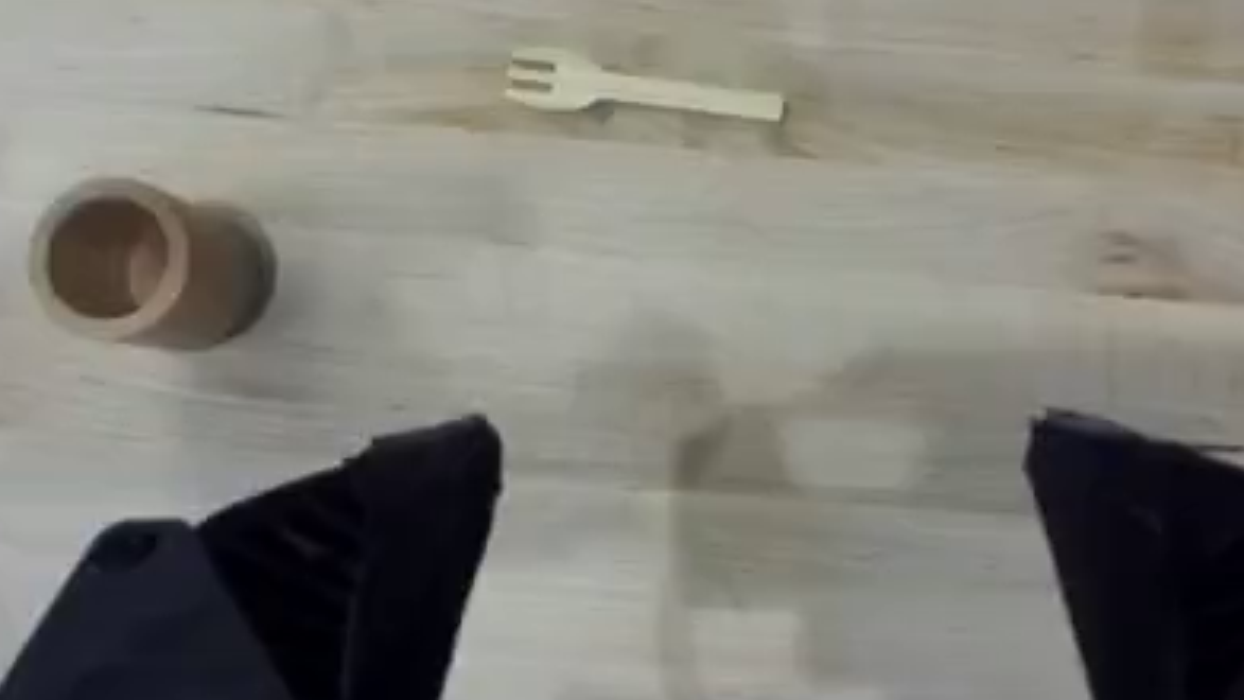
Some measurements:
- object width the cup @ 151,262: 6 centimetres
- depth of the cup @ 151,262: 44 centimetres
